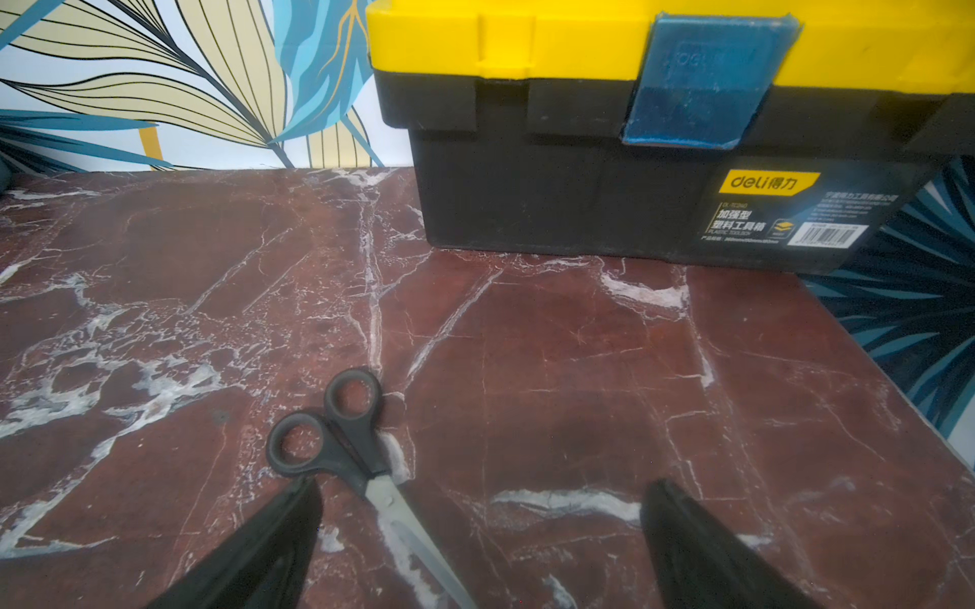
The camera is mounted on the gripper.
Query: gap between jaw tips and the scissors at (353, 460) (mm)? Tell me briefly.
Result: roughly 110 mm
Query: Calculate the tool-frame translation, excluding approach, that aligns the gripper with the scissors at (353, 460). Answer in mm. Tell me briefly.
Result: Go 67 mm left and 62 mm down.
